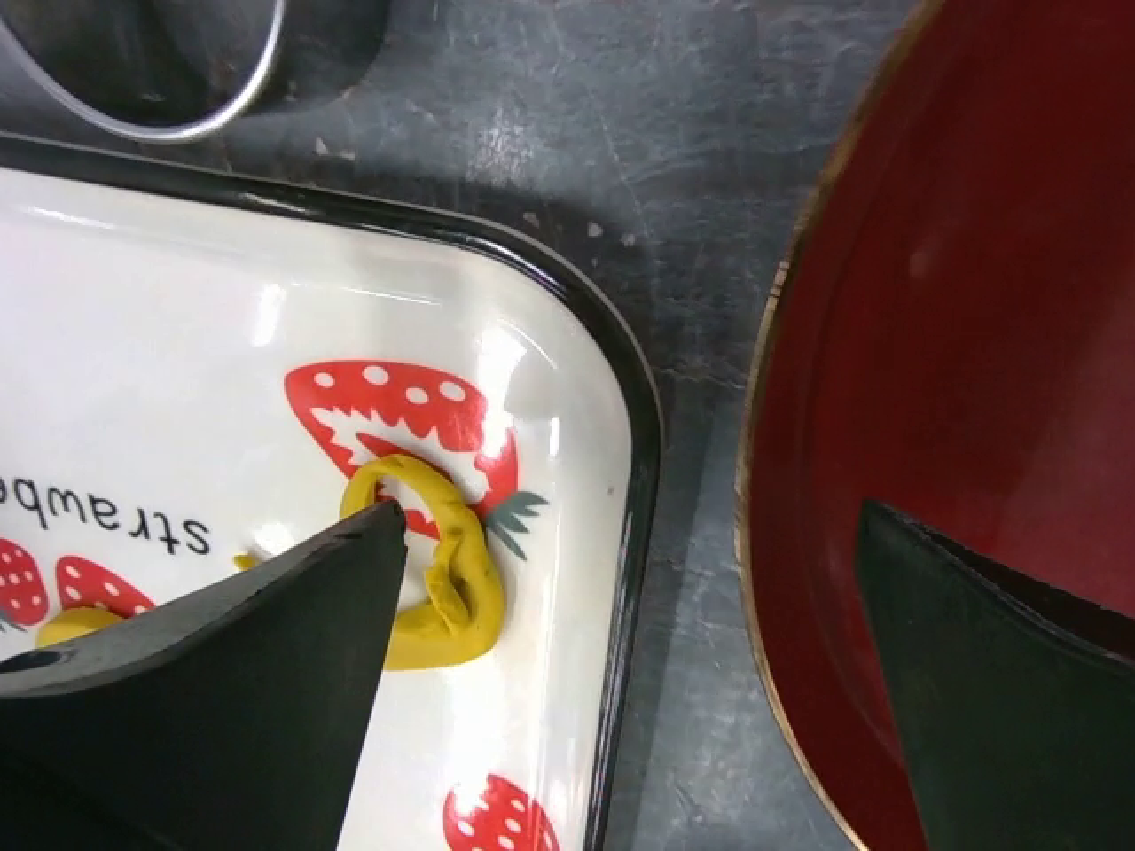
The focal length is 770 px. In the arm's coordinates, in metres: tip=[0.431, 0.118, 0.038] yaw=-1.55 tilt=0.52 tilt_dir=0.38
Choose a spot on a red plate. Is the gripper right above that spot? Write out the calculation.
Red plate: pixel (1073, 364)
Spot straight below the gripper: (636, 498)
Gap right in the image ~ 0.082 m
Gap up in the image ~ 0.028 m
Image right, in the arm's axes = (cos(yaw), sin(yaw)) = (cos(-1.55), sin(-1.55)) = (0.021, -1.000)
Image up, in the arm's axes = (-sin(yaw), cos(yaw)) = (1.000, 0.021)
Move = gap right * image right + gap up * image up = 0.082 * (0.021, -1.000) + 0.028 * (1.000, 0.021) = (0.030, -0.081) m
New position = tip + move = (0.431, 0.118) + (0.030, -0.081) = (0.461, 0.037) m
Distance to move = sqrt(0.030**2 + (-0.081)**2) = 0.086 m
Lined up (within 0.02 m)? 0.086 >= 0.02, so no
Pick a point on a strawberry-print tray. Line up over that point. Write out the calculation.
Strawberry-print tray: pixel (181, 337)
Spot straight below the gripper: (636, 498)
Gap right in the image ~ -0.116 m
Gap up in the image ~ 0.023 m
Image right, in the arm's axes = (cos(yaw), sin(yaw)) = (cos(-1.55), sin(-1.55)) = (0.021, -1.000)
Image up, in the arm's axes = (-sin(yaw), cos(yaw)) = (1.000, 0.021)
Move = gap right * image right + gap up * image up = -0.116 * (0.021, -1.000) + 0.023 * (1.000, 0.021) = (0.021, 0.116) m
New position = tip + move = (0.431, 0.118) + (0.021, 0.116) = (0.452, 0.234) m
Distance to move = sqrt(0.021**2 + 0.116**2) = 0.118 m
Lined up before moving (within 0.02 m)? 0.118 >= 0.02, so no
